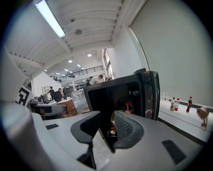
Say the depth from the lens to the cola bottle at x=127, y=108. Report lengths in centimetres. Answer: ~42.1 cm
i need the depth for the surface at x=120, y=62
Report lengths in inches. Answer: ~81.0 in
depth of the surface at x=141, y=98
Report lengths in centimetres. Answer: ~24.0 cm
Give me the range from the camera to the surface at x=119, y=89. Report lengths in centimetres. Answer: ~59.6 cm
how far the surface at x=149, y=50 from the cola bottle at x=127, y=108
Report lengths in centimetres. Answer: ~145.5 cm
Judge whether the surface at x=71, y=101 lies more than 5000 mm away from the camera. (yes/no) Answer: No
